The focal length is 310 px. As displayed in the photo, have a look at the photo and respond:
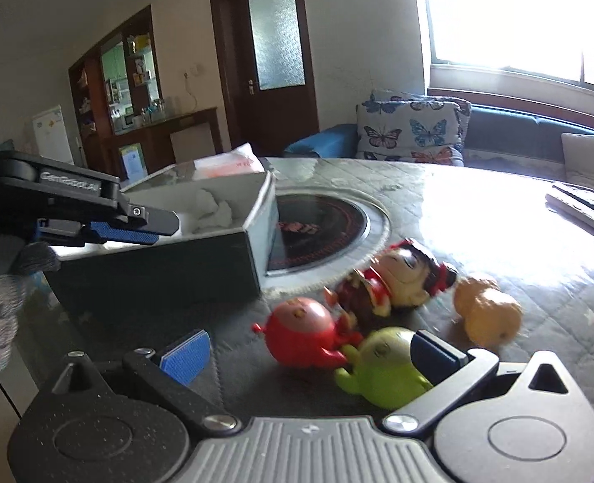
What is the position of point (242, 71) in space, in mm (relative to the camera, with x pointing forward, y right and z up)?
(2441, -490, 1513)

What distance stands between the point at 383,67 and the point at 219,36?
1409 mm

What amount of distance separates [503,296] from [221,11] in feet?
9.334

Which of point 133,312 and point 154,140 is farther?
point 154,140

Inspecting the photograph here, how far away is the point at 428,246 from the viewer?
12.98 inches

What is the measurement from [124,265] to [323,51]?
2110 mm

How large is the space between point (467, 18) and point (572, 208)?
2.495 meters

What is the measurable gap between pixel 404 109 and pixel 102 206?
1695 millimetres

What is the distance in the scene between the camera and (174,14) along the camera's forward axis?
2168 millimetres

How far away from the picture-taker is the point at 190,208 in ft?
1.443

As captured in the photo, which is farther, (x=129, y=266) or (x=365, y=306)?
(x=129, y=266)

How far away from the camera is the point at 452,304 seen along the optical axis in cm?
22.4

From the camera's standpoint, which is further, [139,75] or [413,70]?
[139,75]

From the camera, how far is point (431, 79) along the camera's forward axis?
6.830 feet

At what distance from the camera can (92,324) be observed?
0.274 m

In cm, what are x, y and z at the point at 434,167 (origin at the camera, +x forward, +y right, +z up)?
(58.0, 27.9, 15.4)

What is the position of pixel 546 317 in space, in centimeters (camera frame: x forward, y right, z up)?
(20.1, 21.8, -6.4)

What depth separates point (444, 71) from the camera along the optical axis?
2.013 m

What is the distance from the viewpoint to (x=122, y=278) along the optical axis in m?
0.276

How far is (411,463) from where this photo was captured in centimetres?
4.2

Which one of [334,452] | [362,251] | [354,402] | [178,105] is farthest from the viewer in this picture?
[178,105]

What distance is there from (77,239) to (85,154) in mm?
4701

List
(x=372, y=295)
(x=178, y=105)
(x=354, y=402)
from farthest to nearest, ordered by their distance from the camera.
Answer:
(x=178, y=105), (x=372, y=295), (x=354, y=402)
